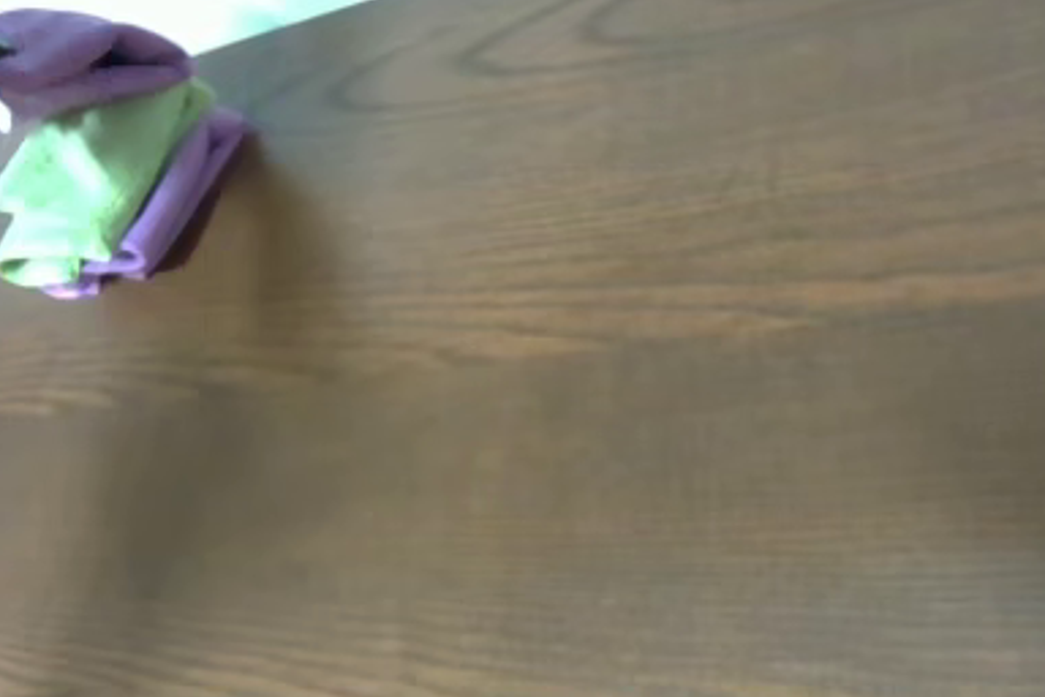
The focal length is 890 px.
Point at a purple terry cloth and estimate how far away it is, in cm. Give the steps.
Position in the image: (208, 148)
Edges: (86, 295), (244, 122)
Apparent size = sqrt((244 - 86)**2 + (295 - 122)**2) = 234 px
Actual size ~ 16.8 cm
Depth = focal length * actual size / apparent size = 890 * 16.8 / 234 = 63.9 cm
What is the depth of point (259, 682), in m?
0.423
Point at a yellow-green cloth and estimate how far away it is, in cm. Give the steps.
Position in the image: (80, 175)
Edges: (13, 280), (134, 96)
Apparent size = sqrt((134 - 13)**2 + (280 - 96)**2) = 220 px
Actual size ~ 15.1 cm
Depth = focal length * actual size / apparent size = 890 * 15.1 / 220 = 61.1 cm
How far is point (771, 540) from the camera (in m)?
0.357
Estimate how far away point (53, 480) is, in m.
0.553
